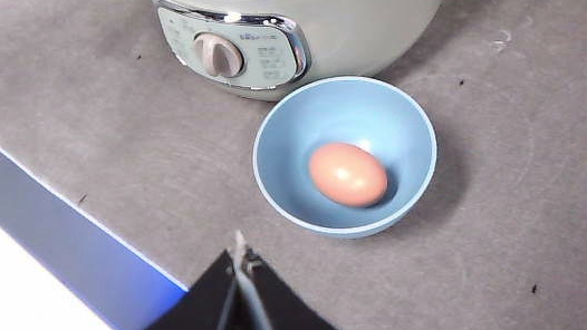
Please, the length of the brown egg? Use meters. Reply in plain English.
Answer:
The object referred to as the brown egg is roughly 0.059 metres long.
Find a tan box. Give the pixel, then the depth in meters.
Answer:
The camera can't see the tan box from here.
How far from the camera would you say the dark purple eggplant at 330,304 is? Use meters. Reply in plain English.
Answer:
I can't spot any dark purple eggplant.
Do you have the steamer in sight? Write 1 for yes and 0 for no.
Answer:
1
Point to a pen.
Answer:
I don't see a pen.
